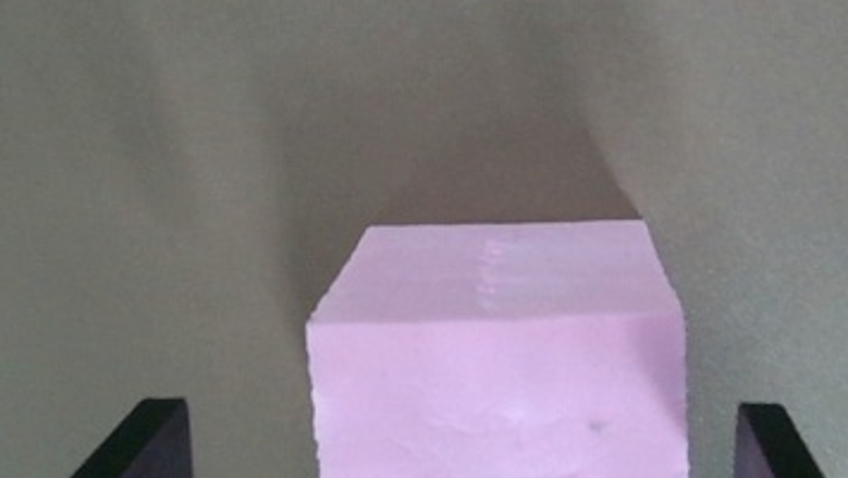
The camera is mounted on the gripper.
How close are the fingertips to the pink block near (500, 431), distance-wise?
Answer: 0.015 meters
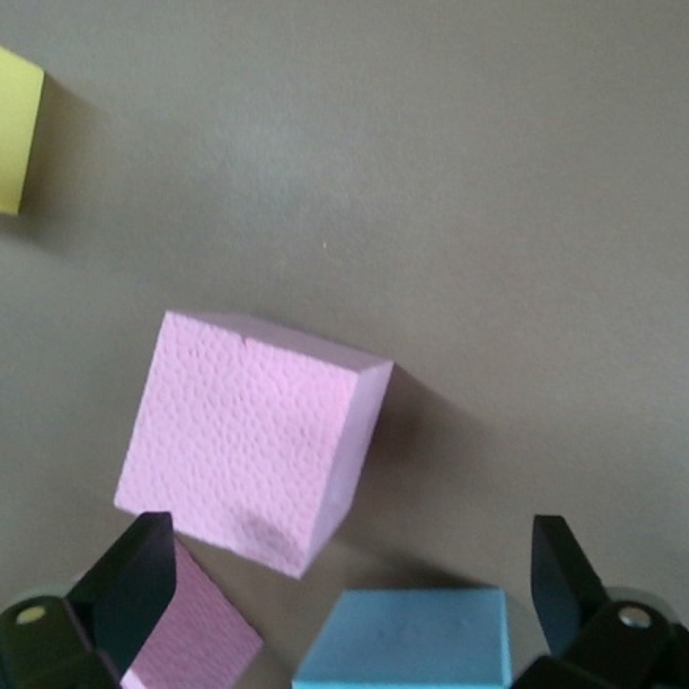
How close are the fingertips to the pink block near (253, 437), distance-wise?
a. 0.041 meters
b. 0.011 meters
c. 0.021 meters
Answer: a.
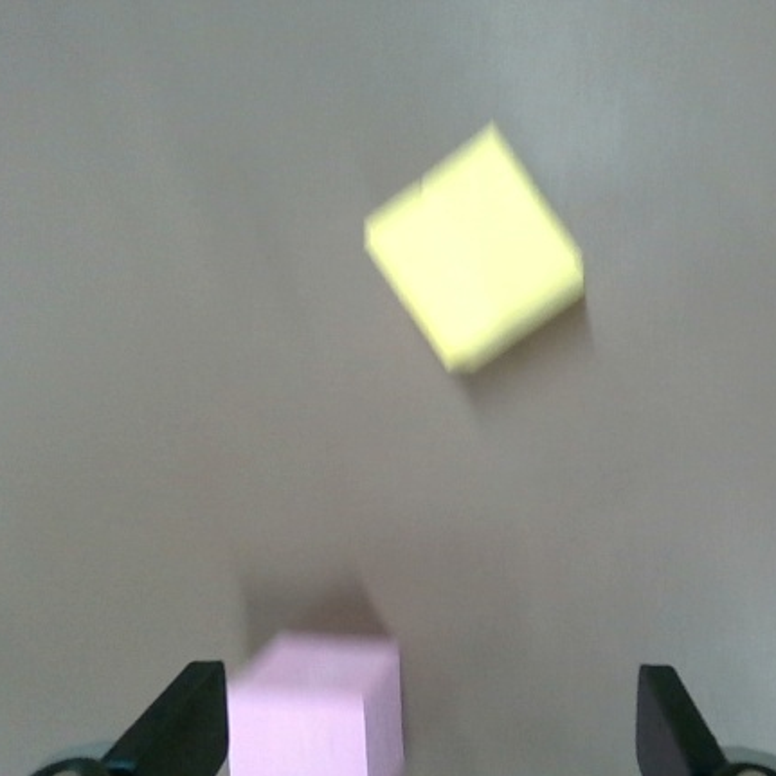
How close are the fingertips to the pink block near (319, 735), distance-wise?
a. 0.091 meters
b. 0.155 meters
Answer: b.
